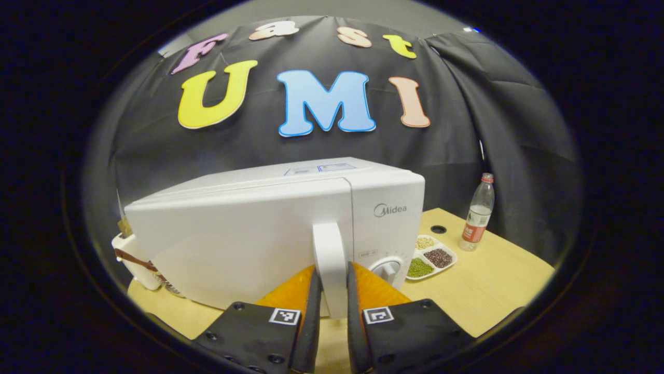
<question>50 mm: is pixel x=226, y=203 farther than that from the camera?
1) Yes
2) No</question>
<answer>1</answer>
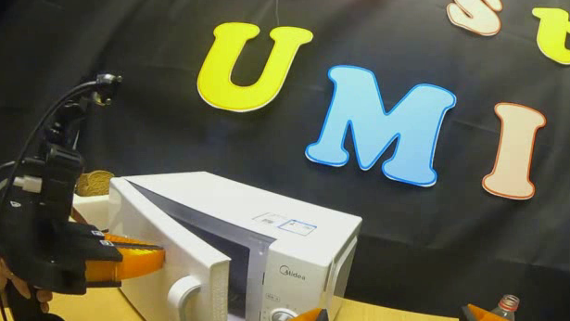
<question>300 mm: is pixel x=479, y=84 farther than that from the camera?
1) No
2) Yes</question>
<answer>2</answer>
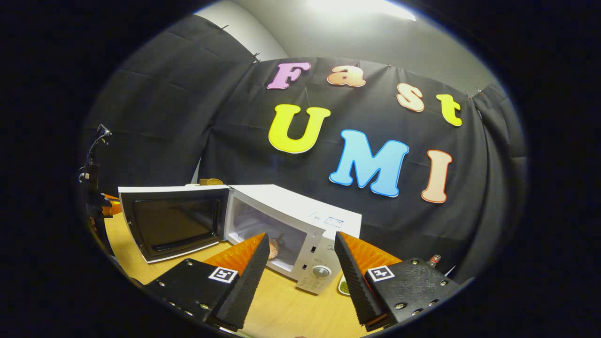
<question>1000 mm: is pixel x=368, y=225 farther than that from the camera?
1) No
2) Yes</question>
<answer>1</answer>
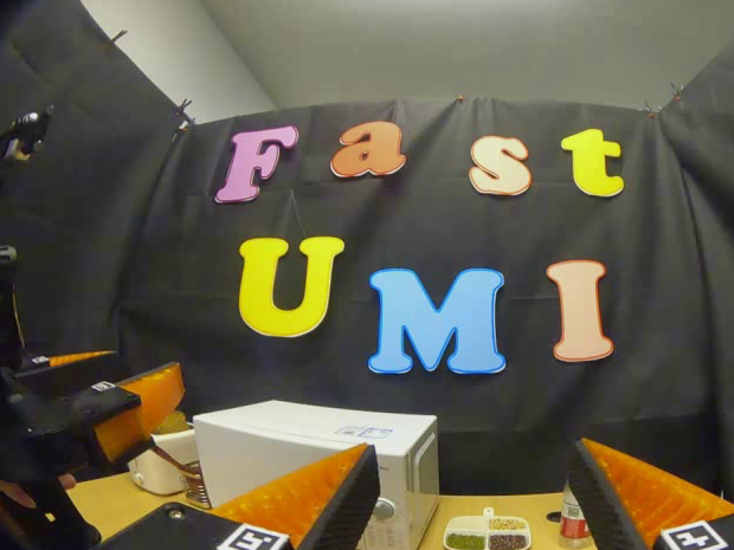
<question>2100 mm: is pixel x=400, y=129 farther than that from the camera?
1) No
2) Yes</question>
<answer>1</answer>
